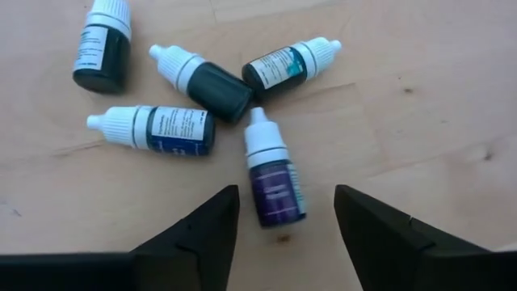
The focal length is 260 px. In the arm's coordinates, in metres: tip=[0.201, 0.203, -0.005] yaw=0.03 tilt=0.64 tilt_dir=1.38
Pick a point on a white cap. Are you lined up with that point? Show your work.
White cap: at (266, 144)
Where the gripper would land if lowered vertically: (284, 193)
Gap right in the image ≈ -0.008 m
Gap up in the image ≈ 0.018 m
Image right, in the arm's axes = (cos(yaw), sin(yaw)) = (cos(0.03), sin(0.03)) = (1.000, 0.030)
Image up, in the arm's axes = (-sin(yaw), cos(yaw)) = (-0.030, 1.000)
Move = gap right × image right + gap up × image up = -0.008 × (1.000, 0.030) + 0.018 × (-0.030, 1.000) = (-0.009, 0.018) m
Target = tip + move = (0.201, 0.203) + (-0.009, 0.018) = (0.192, 0.221) m
Distance to move = √((-0.009)² + 0.018²) = 0.02012 m
Lined up (within 0.02 m)? 0.02012 ≥ 0.02, so no
